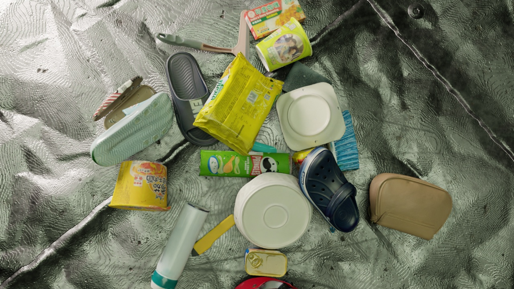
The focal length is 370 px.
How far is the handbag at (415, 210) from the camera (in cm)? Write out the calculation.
Opposite edges: (369, 187), (450, 212)
Physical span parallel to the image plane ≈ 22.4 cm
Apparent span = √((450 - 369)² + (212 - 187)²) = 85 px
Depth = focal length · physical span / apparent span = 370 · 22.4 / 85 = 97.5 cm
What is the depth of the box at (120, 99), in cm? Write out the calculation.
Opposite edges: (94, 121), (144, 84)
Physical span parallel to the image plane ≈ 15.7 cm
Apparent span = √((144 - 94)² + (121 - 84)²) = 62 px
Depth = focal length · physical span / apparent span = 370 · 15.7 / 62 = 93.7 cm
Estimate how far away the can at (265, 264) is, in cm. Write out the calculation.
Opposite edges: (244, 260), (287, 264)
Physical span parallel to the image plane ≈ 10.9 cm
Apparent span = √((287 - 244)² + (264 - 260)²) = 43 px
Depth = focal length · physical span / apparent span = 370 · 10.9 / 43 = 93.8 cm
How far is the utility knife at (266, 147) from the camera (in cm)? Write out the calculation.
Opposite edges: (253, 145), (286, 152)
Physical span parallel to the image plane ≈ 9.0 cm
Apparent span = √((286 - 253)² + (152 - 145)²) = 34 px
Depth = focal length · physical span / apparent span = 370 · 9.0 / 34 = 97.9 cm
